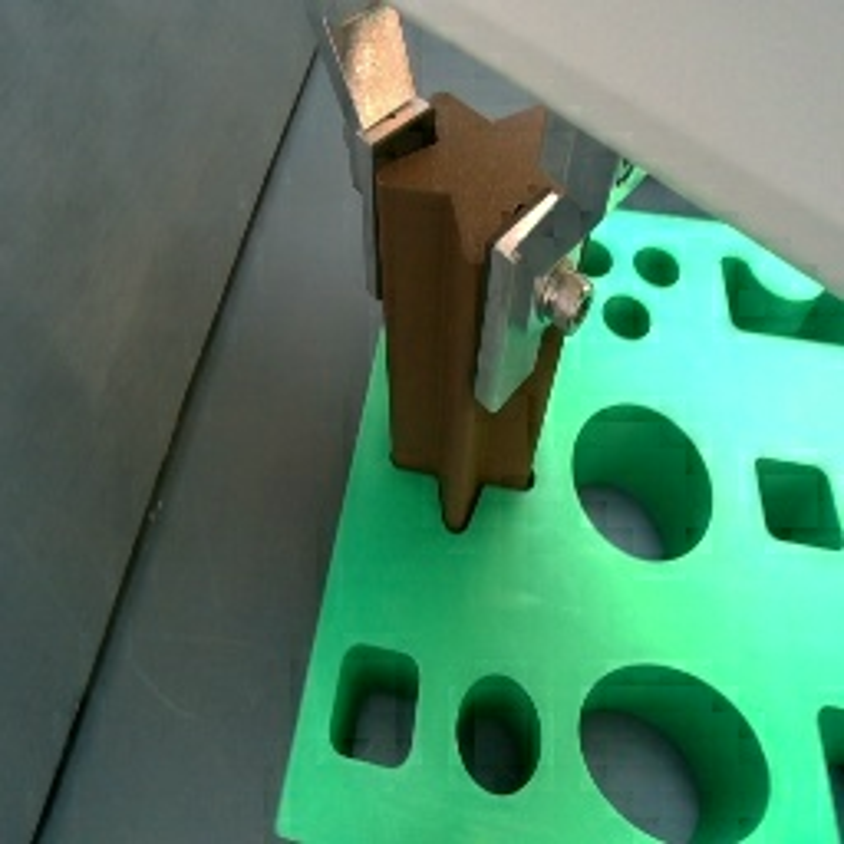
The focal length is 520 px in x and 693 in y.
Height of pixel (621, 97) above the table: 18.8 cm
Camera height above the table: 22.8 cm
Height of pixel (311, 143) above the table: 0.0 cm
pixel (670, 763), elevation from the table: 0.0 cm
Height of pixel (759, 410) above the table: 4.6 cm
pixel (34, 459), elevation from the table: 4.7 cm
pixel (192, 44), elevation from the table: 6.5 cm
